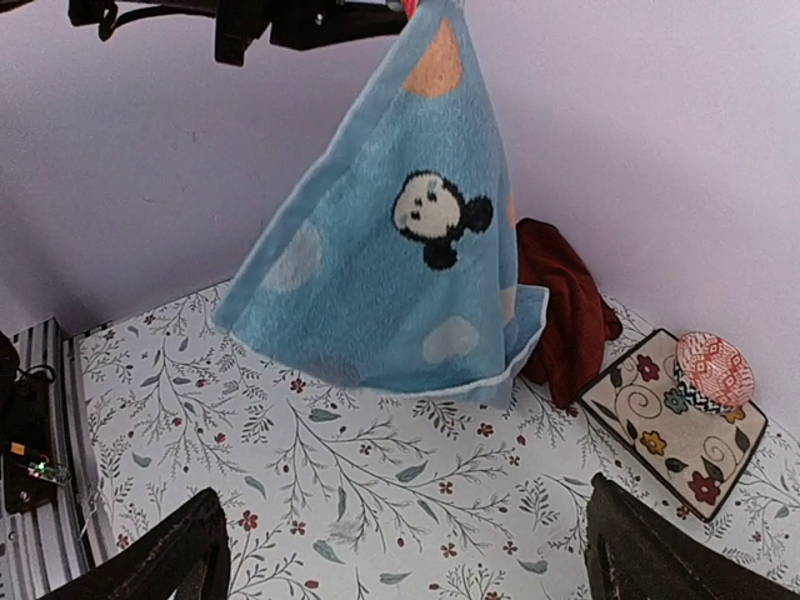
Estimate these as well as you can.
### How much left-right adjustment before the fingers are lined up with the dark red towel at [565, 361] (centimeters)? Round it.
19 centimeters right.

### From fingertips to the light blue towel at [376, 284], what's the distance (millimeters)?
150 millimeters.

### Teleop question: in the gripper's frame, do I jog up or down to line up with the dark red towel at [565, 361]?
Down.

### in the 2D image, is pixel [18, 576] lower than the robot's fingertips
Yes.

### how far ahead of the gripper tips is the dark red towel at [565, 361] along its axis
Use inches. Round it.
13 inches.

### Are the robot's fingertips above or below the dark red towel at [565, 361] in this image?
Below.

